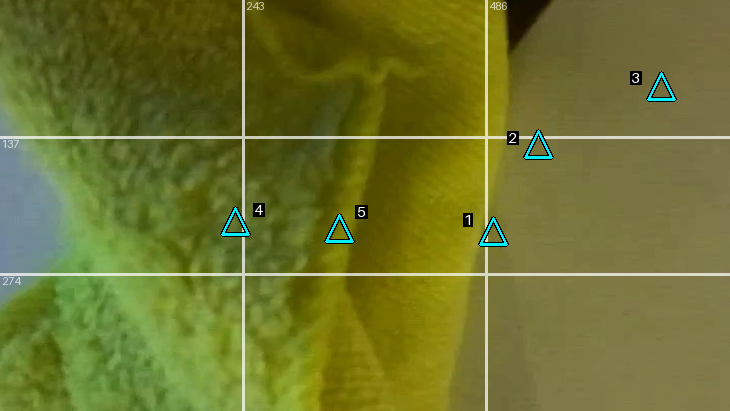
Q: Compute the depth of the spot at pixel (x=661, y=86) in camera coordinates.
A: 15.2 centimeters
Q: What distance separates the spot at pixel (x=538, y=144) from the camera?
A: 15.2 centimeters
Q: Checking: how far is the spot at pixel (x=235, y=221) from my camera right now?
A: 11.3 centimeters
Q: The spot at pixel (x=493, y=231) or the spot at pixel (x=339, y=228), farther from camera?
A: the spot at pixel (x=493, y=231)
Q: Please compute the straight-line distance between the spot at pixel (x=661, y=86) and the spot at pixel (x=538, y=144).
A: 3.0 centimeters
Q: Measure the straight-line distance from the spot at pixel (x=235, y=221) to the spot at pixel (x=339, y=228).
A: 1.5 centimeters
